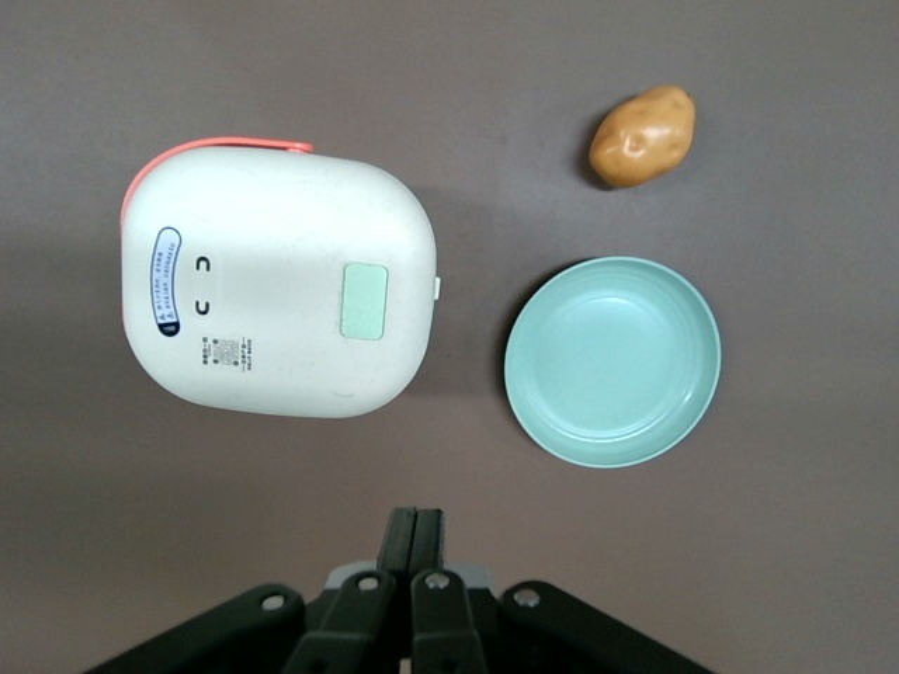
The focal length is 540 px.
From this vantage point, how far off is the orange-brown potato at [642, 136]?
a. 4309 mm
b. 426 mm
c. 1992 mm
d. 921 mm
b. 426 mm
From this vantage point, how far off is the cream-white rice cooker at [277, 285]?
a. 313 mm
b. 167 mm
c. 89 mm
a. 313 mm
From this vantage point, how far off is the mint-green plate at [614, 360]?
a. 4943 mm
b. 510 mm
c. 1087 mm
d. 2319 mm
b. 510 mm
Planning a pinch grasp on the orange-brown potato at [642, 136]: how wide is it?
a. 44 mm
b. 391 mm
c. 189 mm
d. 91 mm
d. 91 mm
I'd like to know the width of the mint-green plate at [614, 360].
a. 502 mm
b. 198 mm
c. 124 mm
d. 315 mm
b. 198 mm
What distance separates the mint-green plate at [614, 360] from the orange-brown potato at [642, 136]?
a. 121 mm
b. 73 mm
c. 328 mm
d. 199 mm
d. 199 mm
